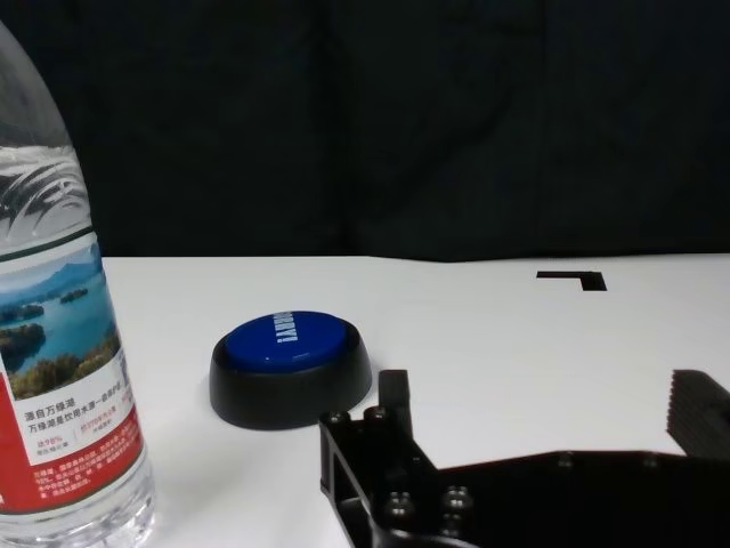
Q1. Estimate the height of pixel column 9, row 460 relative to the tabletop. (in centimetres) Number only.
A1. 5.7

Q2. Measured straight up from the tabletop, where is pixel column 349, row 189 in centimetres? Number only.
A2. 5.7

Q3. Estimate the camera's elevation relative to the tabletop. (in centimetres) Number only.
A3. 18.1

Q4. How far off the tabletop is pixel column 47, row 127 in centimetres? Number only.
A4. 16.1

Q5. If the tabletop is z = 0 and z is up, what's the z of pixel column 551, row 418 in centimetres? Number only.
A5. 0.0

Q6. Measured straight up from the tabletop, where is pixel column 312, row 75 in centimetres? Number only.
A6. 15.3

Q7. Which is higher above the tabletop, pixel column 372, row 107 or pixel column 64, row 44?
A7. pixel column 64, row 44

